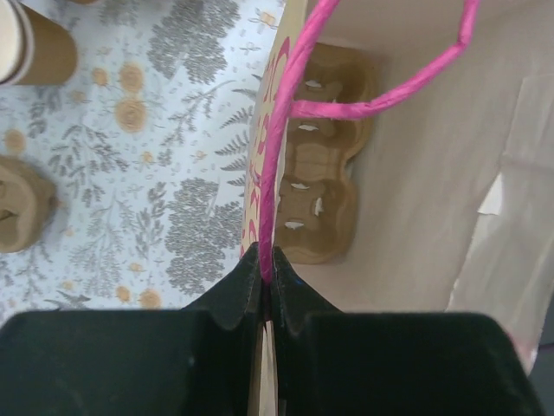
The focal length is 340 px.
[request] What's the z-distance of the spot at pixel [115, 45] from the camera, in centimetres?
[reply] 38.0
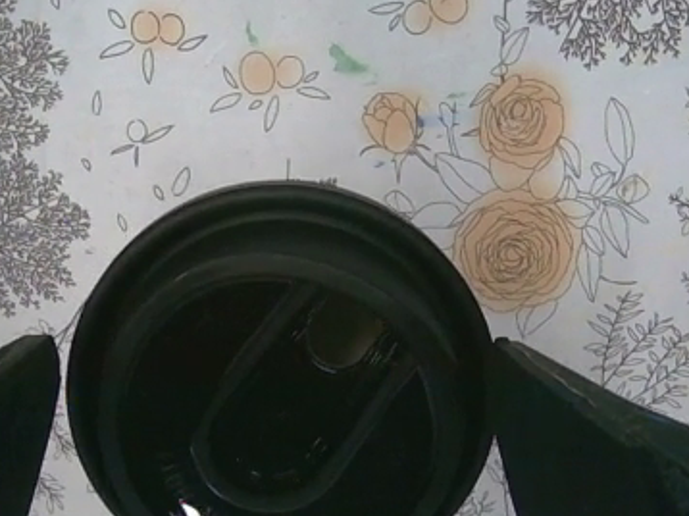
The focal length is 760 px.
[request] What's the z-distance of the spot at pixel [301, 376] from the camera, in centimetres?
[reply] 14.3
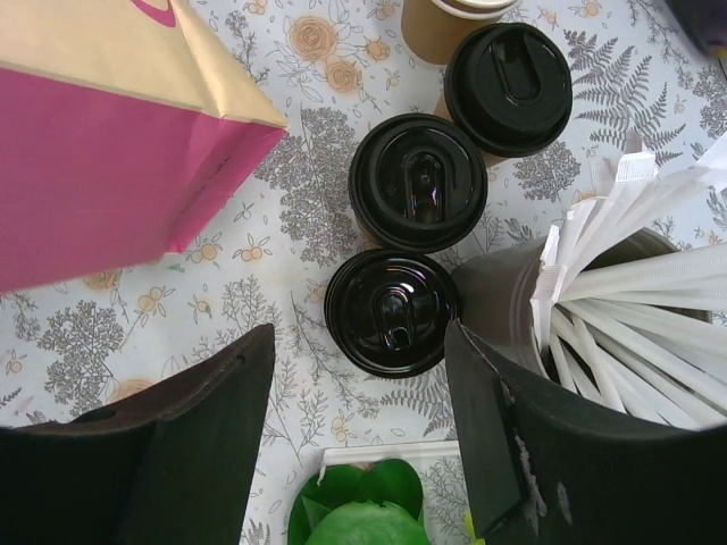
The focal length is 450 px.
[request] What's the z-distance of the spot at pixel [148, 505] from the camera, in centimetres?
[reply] 6.4
